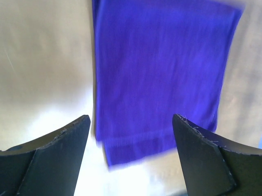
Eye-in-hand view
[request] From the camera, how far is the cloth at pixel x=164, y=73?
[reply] The cloth at pixel x=164, y=73 sits about 272mm away.
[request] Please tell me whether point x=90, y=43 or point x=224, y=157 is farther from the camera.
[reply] Point x=90, y=43 is further away.
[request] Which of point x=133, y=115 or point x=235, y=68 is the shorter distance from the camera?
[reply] Point x=133, y=115 is nearer the lens.
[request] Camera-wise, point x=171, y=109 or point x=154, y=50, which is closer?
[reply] Point x=154, y=50.
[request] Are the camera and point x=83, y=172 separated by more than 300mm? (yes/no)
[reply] no
